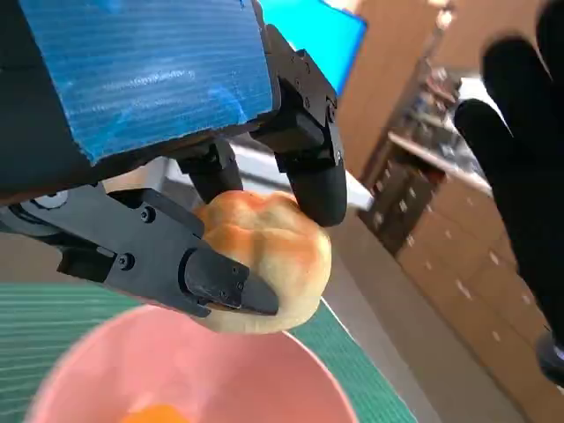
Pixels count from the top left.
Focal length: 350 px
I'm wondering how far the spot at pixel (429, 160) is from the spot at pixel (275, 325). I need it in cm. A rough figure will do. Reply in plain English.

Between the spot at pixel (275, 325) and the spot at pixel (429, 160), the distance is 292 cm.

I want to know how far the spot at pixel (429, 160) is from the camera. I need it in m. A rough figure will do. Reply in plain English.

Along the camera's viewing axis, the spot at pixel (429, 160) is 2.77 m out.

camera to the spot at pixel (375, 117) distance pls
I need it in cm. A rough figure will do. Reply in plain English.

The z-distance from the camera to the spot at pixel (375, 117) is 324 cm.

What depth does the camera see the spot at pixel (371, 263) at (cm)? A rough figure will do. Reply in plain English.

The distance from the camera to the spot at pixel (371, 263) is 253 cm.

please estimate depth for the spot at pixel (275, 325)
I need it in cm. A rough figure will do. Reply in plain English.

In this image, the depth of the spot at pixel (275, 325) is roughly 15 cm.

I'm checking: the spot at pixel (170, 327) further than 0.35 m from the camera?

no

